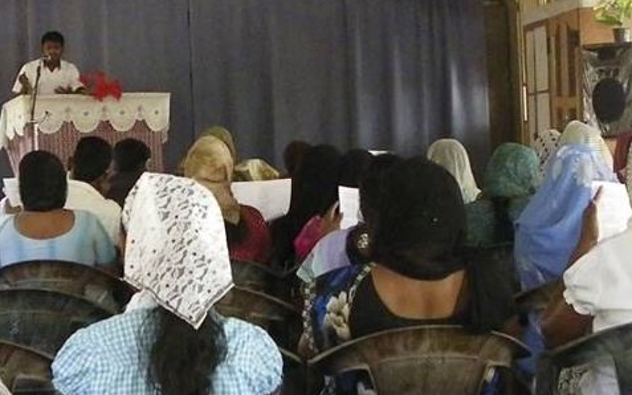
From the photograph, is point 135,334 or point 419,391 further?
point 419,391

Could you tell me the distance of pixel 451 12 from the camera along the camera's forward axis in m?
13.2

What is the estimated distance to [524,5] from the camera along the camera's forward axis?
552 inches

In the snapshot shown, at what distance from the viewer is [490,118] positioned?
48.2 feet

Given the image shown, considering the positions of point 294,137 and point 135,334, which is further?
point 294,137

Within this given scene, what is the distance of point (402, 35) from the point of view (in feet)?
43.5

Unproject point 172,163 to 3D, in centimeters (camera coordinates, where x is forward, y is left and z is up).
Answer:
(1317, 147, 35)

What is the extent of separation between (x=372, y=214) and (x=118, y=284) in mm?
1302

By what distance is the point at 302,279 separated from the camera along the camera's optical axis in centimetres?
408

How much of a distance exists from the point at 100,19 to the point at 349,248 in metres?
9.75

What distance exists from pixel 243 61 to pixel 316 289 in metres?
9.93

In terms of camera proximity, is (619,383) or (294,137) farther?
(294,137)

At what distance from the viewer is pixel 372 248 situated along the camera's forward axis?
117 inches

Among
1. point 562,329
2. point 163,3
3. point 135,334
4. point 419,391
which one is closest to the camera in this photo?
point 135,334

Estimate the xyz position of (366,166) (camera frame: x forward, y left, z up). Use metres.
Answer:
(4.40, -0.17, 0.11)

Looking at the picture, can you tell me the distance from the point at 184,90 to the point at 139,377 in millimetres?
11027

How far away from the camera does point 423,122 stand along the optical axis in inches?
527

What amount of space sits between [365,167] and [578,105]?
584 centimetres

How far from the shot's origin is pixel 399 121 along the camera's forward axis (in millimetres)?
13317

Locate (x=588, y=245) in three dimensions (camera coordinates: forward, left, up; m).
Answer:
(4.28, -0.89, -0.16)

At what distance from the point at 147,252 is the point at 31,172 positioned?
6.76ft

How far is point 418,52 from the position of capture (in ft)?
43.6

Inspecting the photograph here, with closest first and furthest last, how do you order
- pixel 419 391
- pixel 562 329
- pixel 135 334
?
pixel 135 334 < pixel 419 391 < pixel 562 329
